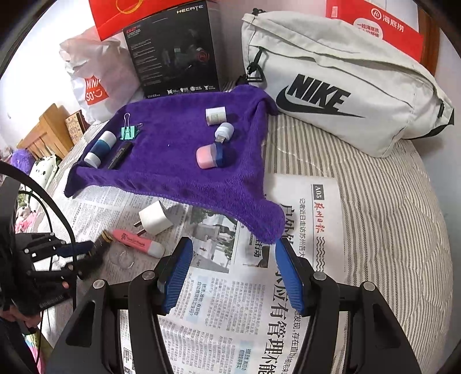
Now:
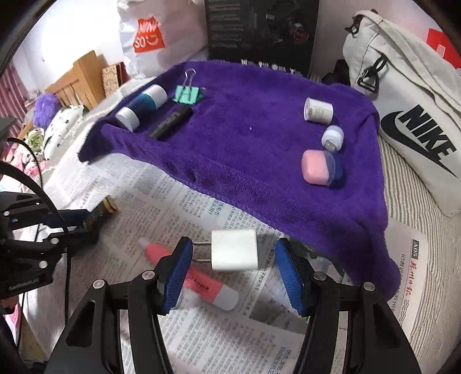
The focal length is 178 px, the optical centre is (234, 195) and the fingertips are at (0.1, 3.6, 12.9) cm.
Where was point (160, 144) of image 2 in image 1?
[113, 171]
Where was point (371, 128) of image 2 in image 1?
[259, 112]
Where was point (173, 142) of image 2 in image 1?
[122, 169]
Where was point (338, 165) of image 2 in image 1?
[220, 150]
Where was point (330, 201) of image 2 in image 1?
[218, 176]
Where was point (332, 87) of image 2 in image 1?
[232, 91]
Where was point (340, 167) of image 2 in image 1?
[221, 150]
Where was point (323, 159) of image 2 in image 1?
[208, 149]
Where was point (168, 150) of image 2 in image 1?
[116, 173]
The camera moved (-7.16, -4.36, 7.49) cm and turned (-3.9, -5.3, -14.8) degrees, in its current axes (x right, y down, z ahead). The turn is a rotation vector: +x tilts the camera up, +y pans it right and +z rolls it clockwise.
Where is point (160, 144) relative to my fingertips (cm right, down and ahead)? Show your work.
Same point in image 1: (113, 171)
Lens distortion: too large to triangulate
Depth by eye ≈ 13.7 cm
Right of the camera ≈ -6.3 cm
Down from the camera ≈ -4.4 cm
Offset = (right, down, depth) - fingertips = (-6.3, -4.4, 13.7) - (0.1, 3.6, 12.9) = (-6.4, -8.0, 0.8) cm
Between the fingers? no
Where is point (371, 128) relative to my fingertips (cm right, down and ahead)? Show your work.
Same point in image 1: (259, 112)
Lens distortion: too large to triangulate
Depth by eye ≈ 15.1 cm
Right of the camera ≈ 16.2 cm
Down from the camera ≈ -7.9 cm
Offset = (right, down, depth) - fingertips = (16.2, -7.9, 15.1) - (0.1, 3.6, 12.9) = (16.1, -11.5, 2.2) cm
Between the fingers? no
